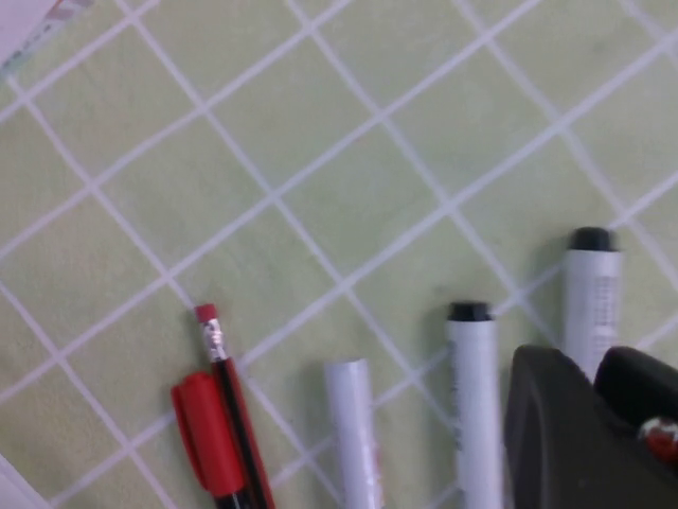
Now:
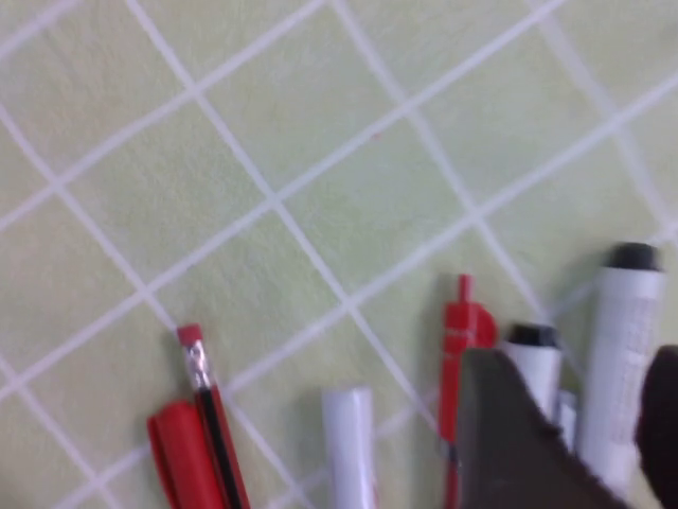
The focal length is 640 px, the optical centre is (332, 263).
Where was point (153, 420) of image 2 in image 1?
[176, 389]
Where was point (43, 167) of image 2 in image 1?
[81, 173]
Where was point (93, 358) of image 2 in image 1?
[124, 337]
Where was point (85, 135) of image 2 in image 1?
[115, 146]
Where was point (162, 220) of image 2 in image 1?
[180, 216]
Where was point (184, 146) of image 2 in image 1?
[198, 153]
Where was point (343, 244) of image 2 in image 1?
[336, 233]
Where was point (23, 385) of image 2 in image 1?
[64, 359]
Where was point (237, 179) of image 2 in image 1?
[243, 179]
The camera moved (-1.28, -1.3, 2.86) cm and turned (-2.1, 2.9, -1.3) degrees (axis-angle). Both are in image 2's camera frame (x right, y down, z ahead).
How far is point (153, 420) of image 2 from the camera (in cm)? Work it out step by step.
Same point in image 1: (176, 389)
Lens distortion: small
Without the rotation = (176, 389) rotated by (2.1, -2.9, 1.3) degrees = (140, 362)
Parallax in y = 362 − 420 = -58 px
Pixels from centre = 362 − 263 = 99 px
Depth = (focal length × move down − pixels from centre × move ahead) ÷ parallax = (640 × (-1.3) − 99 × 2.86) ÷ (-58) = (-832 − 283.14) ÷ (-58) = -1115.14 ÷ (-58) = 19.2 cm
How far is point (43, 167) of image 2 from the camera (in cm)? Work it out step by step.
Same point in image 1: (81, 173)
Lens distortion: small
Without the rotation = (81, 173) rotated by (2.1, -2.9, 1.3) degrees = (44, 141)
Parallax in y = 141 − 167 = -26 px
Pixels from centre = 141 − 263 = -122 px
Depth = (focal length × move down − pixels from centre × move ahead) ÷ parallax = (640 × (-1.3) − (-122) × 2.86) ÷ (-26) = (-832 − (-348.92)) ÷ (-26) = -483.08 ÷ (-26) = 18.6 cm
